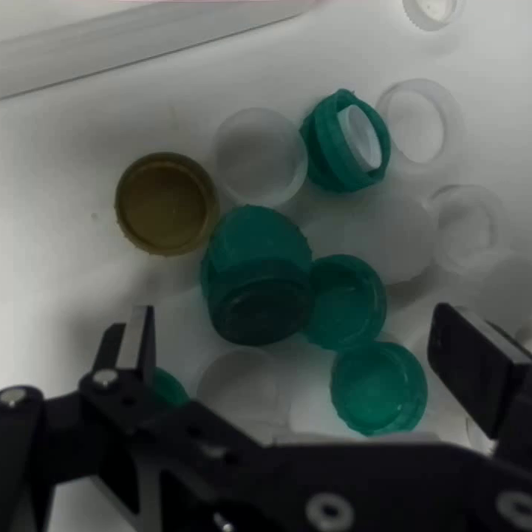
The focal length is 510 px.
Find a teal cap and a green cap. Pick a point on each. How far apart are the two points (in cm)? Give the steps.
Teal cap: at (377, 377), depth ≈ 21.7 cm
Green cap: at (335, 172), depth ≈ 20.1 cm
Difference in the image plane ≈ 8.8 cm
Depth difference = 21.7 - 20.1 = 1.6 cm
Distance = sqrt(difference in the image plane^2 + depth difference^2) = sqrt(8.8^2 + 1.6^2) = 8.9 cm
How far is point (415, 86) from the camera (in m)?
0.237
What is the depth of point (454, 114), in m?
0.241
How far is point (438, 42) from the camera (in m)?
0.242
